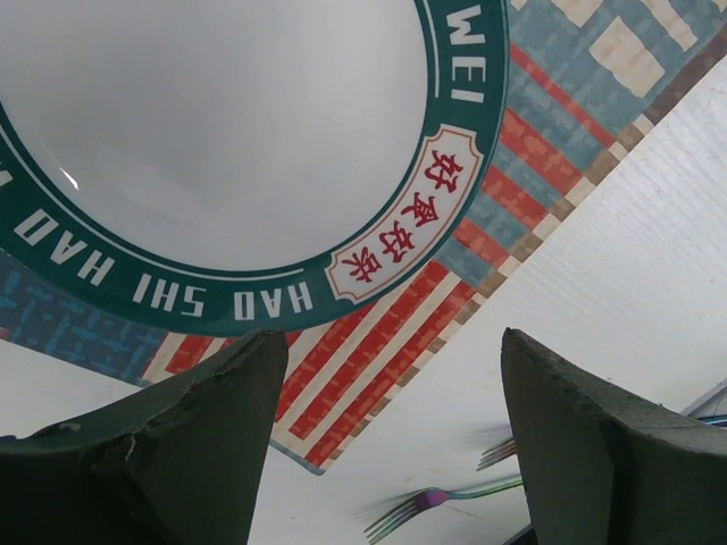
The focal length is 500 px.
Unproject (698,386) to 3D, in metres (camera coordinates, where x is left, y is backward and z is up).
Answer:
(-0.219, -0.306, -0.075)

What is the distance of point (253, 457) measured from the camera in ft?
0.40

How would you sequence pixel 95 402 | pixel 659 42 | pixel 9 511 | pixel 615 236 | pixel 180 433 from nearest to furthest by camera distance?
pixel 9 511 → pixel 180 433 → pixel 659 42 → pixel 615 236 → pixel 95 402

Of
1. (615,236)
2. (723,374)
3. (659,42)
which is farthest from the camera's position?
(723,374)

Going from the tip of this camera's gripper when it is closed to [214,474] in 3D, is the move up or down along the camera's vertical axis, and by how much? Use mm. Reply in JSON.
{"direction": "down", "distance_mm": 19}

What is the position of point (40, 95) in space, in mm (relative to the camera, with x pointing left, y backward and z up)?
(111, -176, 61)

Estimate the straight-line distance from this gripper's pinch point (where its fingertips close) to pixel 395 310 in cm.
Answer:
9.4

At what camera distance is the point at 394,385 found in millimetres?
257

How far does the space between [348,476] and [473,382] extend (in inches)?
4.24

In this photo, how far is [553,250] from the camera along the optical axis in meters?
0.24

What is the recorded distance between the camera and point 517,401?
0.416 ft

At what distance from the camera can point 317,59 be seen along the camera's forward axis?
176 millimetres

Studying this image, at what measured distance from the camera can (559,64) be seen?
0.19 metres

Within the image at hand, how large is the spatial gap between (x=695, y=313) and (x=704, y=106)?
0.411ft

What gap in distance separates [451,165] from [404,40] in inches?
1.88

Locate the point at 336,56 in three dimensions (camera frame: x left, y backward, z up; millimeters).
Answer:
(9, -175, 76)

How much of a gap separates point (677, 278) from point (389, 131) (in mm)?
182

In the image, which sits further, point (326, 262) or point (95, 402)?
point (95, 402)

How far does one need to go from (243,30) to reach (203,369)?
120 millimetres

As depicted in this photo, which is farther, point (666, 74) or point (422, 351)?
point (422, 351)

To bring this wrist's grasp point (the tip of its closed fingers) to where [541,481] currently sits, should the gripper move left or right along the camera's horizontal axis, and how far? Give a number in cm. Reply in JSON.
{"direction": "right", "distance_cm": 3.1}

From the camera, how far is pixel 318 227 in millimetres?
211

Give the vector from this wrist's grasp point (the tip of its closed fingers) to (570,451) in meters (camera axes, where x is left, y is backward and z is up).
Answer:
(-0.030, 0.061, -0.013)

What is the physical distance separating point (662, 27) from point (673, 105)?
31 mm

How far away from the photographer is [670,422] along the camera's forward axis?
7.5 cm

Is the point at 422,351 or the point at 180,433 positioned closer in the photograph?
the point at 180,433

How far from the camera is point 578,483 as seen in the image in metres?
0.08
